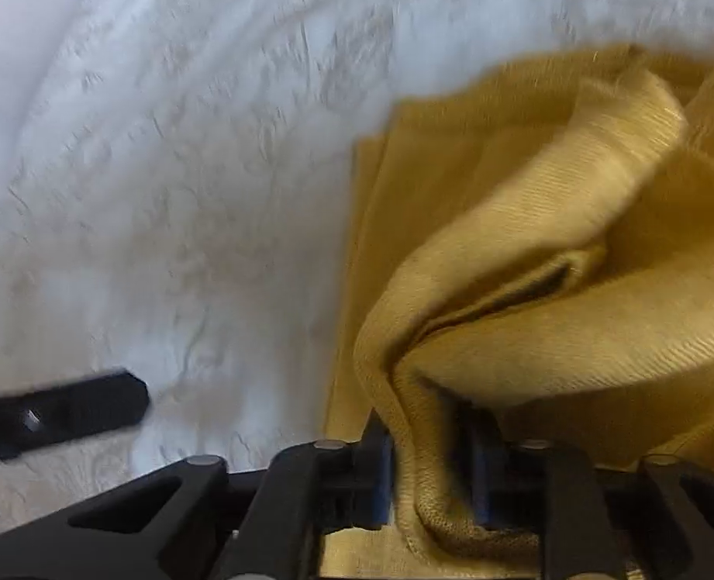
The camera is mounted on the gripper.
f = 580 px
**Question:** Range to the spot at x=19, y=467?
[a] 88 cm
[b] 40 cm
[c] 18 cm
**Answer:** b

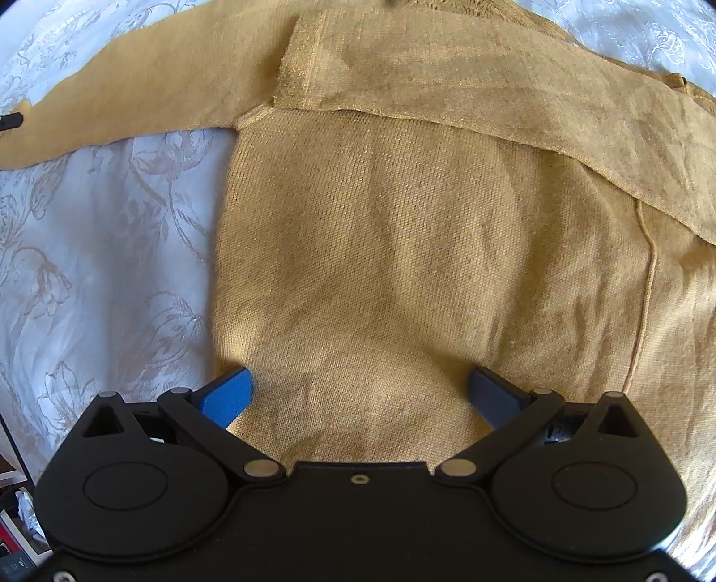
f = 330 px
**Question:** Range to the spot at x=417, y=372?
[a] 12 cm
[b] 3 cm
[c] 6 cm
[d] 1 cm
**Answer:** a

